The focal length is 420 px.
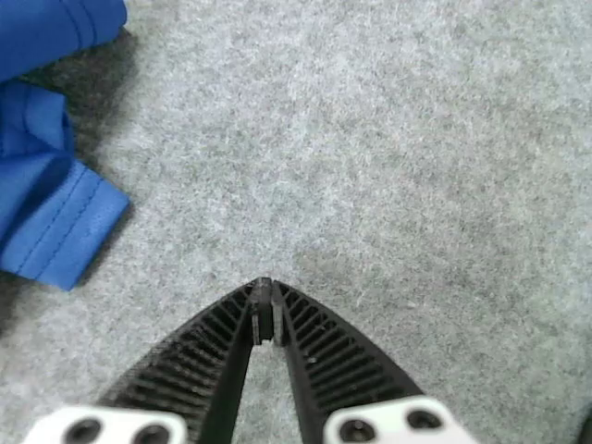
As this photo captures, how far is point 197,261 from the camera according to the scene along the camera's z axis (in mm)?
149

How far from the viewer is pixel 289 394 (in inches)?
5.83

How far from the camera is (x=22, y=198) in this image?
12.9cm

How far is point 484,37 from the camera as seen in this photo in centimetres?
16.6

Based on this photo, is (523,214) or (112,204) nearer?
(112,204)

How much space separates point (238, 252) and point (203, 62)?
0.232 feet

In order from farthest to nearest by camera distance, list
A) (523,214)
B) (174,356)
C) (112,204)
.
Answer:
(523,214) → (112,204) → (174,356)

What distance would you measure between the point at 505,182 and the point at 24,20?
0.544 ft

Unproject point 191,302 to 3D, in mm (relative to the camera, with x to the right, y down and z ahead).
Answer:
(-33, 30, 147)

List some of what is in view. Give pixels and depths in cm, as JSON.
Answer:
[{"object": "blue shirt", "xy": [42, 194], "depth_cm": 13.3}]

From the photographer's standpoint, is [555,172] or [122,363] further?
[555,172]

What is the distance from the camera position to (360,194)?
0.16 meters

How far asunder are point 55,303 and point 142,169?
0.05m

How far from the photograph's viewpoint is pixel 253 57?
0.16 meters

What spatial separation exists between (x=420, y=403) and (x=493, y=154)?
118 mm

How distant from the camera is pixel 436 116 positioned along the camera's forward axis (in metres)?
0.16

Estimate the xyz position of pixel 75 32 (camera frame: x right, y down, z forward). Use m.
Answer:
(-0.062, -0.054, 0.124)

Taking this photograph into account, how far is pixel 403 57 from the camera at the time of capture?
0.531ft
